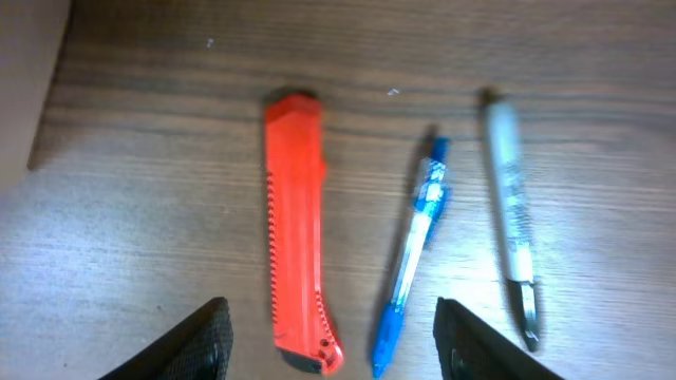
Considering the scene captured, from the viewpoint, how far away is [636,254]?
0.552ft

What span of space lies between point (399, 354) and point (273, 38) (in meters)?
0.181

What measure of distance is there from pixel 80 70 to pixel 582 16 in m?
0.212

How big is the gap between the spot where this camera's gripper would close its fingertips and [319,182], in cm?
7.3

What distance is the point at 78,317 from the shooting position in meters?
0.204

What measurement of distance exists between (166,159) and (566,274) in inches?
8.24

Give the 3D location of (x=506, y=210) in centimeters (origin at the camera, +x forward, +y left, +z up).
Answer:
(15.4, -7.7, -1.0)

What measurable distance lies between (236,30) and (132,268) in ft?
0.458

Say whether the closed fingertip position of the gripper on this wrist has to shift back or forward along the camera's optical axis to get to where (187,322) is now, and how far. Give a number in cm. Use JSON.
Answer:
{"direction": "back", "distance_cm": 1.9}

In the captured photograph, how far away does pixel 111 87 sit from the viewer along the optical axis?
15.4 centimetres

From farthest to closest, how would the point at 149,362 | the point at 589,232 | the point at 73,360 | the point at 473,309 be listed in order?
the point at 73,360
the point at 473,309
the point at 589,232
the point at 149,362

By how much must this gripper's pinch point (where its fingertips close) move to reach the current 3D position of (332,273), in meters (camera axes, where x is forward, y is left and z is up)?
(0.088, 0.001, -0.010)

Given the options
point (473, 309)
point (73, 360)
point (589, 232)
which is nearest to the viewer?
point (589, 232)

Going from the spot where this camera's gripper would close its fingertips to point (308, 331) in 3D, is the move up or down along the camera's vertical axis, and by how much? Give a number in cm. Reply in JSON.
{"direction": "down", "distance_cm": 4.0}

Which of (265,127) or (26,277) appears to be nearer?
(265,127)

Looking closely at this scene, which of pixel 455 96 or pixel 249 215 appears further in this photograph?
pixel 249 215

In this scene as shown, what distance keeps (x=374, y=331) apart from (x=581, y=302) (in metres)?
0.111

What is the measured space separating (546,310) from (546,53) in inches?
5.20

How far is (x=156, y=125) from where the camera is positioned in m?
0.159

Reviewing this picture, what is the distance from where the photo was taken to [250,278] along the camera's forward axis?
18.7 cm

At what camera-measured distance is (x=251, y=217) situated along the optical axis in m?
0.173

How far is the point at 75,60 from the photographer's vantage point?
150mm

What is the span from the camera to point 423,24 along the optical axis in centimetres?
13.7

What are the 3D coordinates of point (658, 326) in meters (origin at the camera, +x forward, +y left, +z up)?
(0.183, -0.174, -0.074)

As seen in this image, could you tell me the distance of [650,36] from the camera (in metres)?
0.134

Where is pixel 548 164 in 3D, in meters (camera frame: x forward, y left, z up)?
(0.155, -0.097, 0.011)

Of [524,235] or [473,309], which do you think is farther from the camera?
[473,309]
